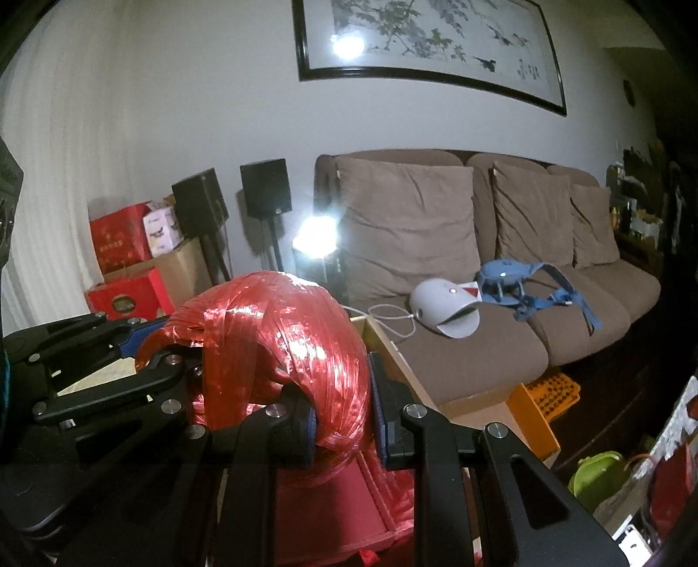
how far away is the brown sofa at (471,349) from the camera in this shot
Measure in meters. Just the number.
0.643
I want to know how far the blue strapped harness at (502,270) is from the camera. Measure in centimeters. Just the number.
80.8
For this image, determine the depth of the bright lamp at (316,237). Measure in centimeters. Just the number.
66.8
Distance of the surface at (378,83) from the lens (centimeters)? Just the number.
94.4
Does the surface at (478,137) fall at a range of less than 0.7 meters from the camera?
no
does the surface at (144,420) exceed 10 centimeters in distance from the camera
no
